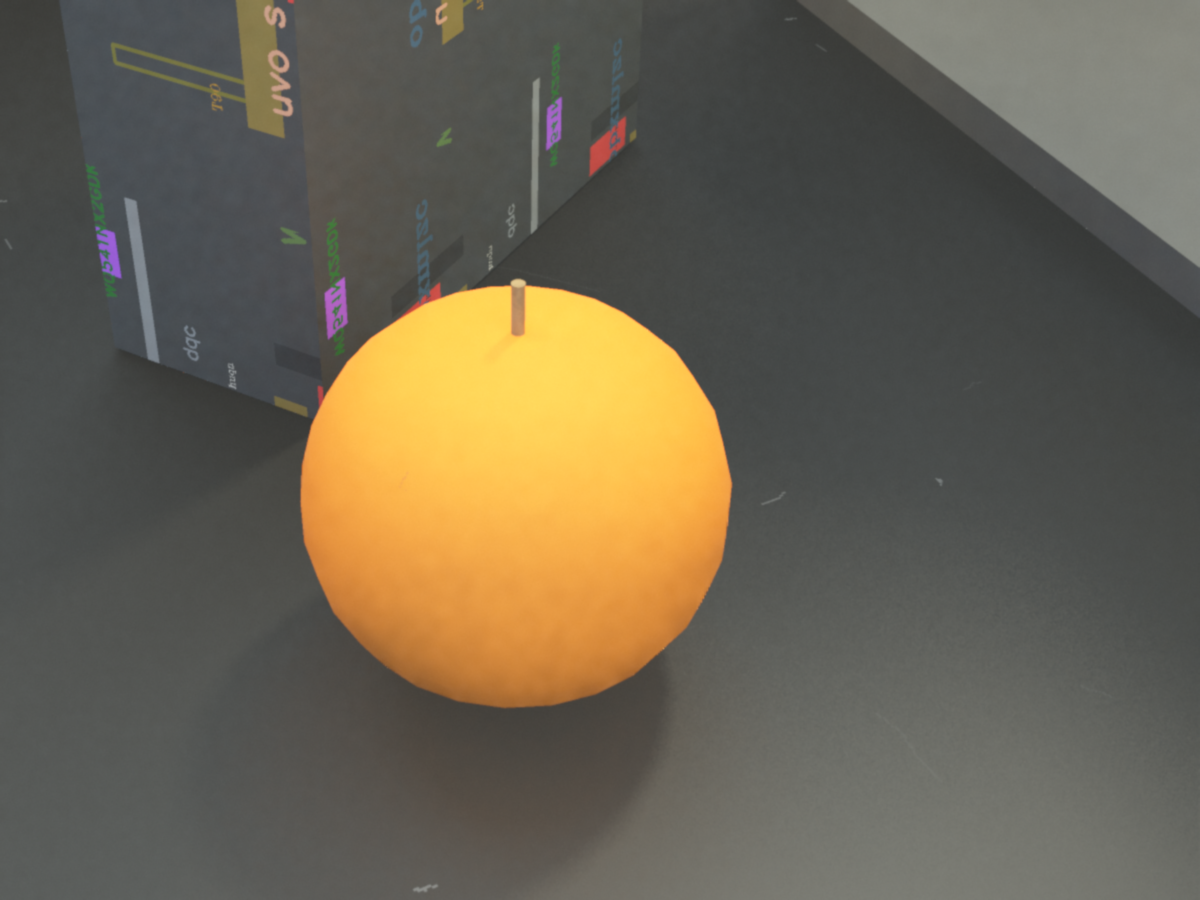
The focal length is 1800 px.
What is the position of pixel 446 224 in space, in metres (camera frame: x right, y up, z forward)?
(-0.037, 0.055, 0.434)

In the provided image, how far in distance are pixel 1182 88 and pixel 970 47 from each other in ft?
0.21

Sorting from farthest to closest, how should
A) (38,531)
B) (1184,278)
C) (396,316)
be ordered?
(1184,278) → (396,316) → (38,531)

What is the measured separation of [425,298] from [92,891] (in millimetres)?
177

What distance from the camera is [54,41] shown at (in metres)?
0.56

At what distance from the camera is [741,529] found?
388mm

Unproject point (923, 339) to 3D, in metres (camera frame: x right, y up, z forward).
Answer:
(0.081, 0.028, 0.448)

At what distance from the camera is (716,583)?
0.37m

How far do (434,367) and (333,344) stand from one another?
0.10m

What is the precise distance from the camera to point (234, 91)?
1.208 feet

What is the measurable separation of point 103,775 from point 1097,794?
7.19 inches

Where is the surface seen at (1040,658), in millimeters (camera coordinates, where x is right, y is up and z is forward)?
(88, -42, 360)

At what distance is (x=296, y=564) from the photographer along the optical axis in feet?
1.23

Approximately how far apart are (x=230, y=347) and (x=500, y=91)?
9.2 cm

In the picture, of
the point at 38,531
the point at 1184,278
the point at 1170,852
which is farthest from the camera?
the point at 1184,278

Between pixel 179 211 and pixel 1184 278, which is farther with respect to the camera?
pixel 1184 278

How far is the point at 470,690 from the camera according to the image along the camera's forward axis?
31.8cm

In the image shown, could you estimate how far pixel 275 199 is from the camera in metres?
0.38

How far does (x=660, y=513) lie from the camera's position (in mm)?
307

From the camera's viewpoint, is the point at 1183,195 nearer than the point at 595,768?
No

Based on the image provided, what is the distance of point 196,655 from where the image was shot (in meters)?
0.35

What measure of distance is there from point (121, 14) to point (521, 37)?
105 millimetres
